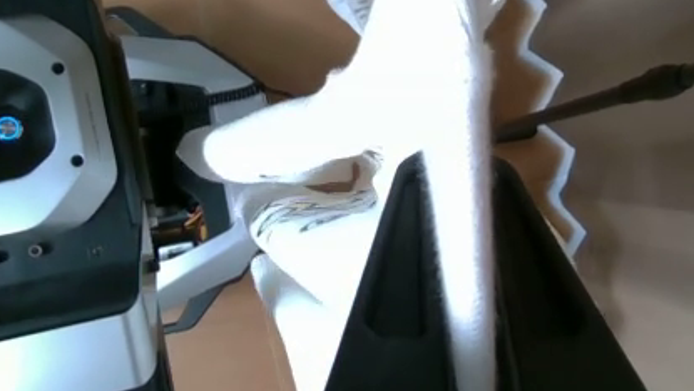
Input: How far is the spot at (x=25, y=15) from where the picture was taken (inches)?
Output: 14.6 in.
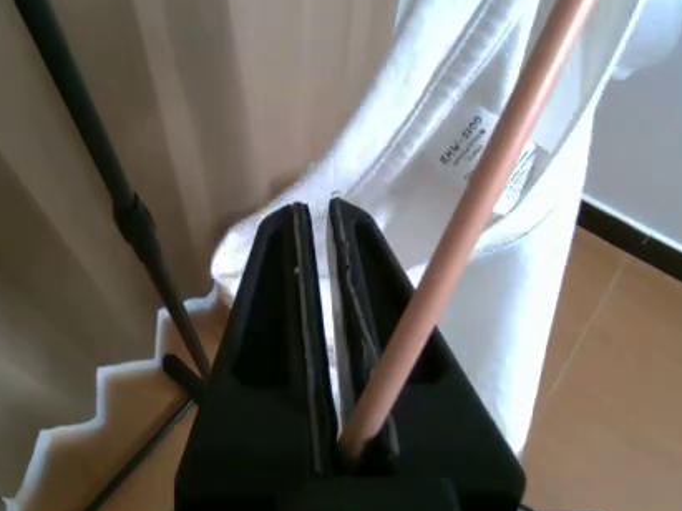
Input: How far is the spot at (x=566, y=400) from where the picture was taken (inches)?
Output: 49.0 in.
